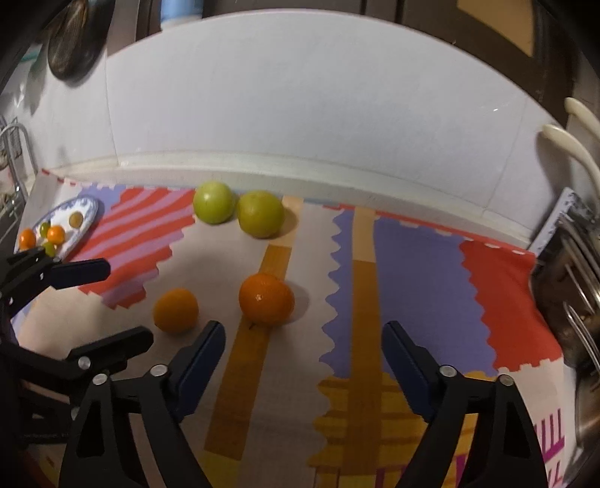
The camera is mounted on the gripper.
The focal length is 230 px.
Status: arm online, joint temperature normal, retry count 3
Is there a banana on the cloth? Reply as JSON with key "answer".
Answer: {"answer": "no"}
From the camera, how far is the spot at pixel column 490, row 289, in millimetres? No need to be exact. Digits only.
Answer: 217
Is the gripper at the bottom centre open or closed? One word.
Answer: Open
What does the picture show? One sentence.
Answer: Robot grippers reach over a colourful patterned cloth with orange and green round fruits on it, in front of a white tiled wall with a plate of small fruits to the left.
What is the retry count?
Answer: 3 retries
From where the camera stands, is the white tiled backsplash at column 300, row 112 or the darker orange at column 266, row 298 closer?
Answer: darker orange
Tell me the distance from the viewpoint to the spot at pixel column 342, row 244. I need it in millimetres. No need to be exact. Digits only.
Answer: 247
